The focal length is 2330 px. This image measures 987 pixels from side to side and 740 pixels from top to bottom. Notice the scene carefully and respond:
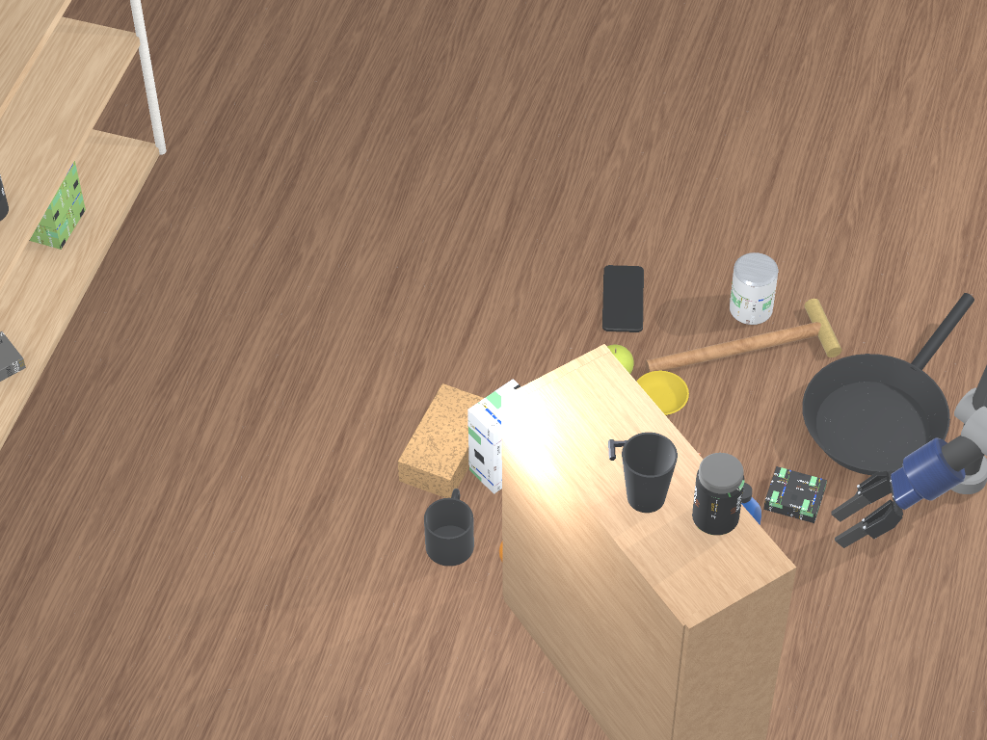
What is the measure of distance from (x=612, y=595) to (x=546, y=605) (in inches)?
11.20

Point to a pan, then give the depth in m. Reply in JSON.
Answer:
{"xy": [879, 405], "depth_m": 3.849}

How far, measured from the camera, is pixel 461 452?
3730 millimetres

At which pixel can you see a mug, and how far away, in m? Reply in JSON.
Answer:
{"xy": [449, 531], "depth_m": 3.701}

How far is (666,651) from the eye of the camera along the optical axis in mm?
3095

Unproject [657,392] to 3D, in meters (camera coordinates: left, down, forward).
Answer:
(-0.273, 0.038, 3.868)

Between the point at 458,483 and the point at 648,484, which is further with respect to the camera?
the point at 458,483

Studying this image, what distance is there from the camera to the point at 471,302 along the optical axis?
399.5cm

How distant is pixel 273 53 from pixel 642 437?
159.0 cm

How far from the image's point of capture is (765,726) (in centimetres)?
338.5

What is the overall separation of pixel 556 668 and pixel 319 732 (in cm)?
37.3

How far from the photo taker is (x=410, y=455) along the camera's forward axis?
12.229ft

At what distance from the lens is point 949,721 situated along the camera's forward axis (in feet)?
11.454

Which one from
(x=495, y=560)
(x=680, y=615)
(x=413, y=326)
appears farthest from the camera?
(x=413, y=326)

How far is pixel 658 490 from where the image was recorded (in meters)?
3.058

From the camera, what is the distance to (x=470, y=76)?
4327 mm

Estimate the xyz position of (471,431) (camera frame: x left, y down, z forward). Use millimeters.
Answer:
(34, 97, 3682)

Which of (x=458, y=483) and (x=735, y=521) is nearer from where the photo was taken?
(x=735, y=521)

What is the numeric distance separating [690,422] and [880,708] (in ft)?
1.956
